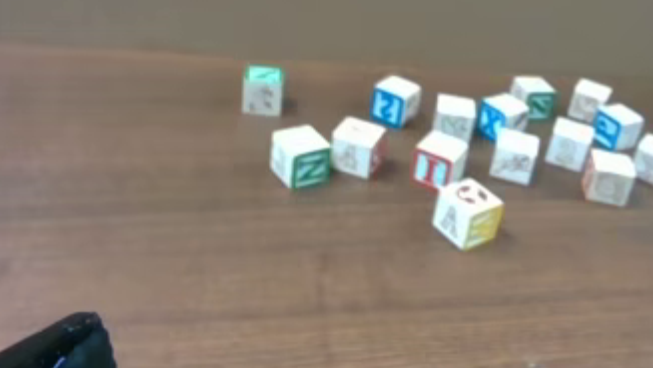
Looking at this photo, what's the depth of the surface at (88, 49)?

Around 590 mm

Is the surface at (470, 37) nearer the camera than the surface at (502, 197), or is it the reverse?

The surface at (502, 197)

Which is more close to camera, the surface at (34, 219) or the surface at (644, 367)?

The surface at (644, 367)

Say how far the surface at (502, 197) is from the surface at (470, 37).

Around 239 mm

From where the camera stands, is the surface at (538, 125) or the surface at (346, 165) closer?

The surface at (346, 165)

Taking depth into account, what's the distance between the surface at (346, 165) and the surface at (644, 367)?

Around 230 mm

How far apart, point to point, are the surface at (88, 49) and the surface at (538, 125)?

Around 398 mm

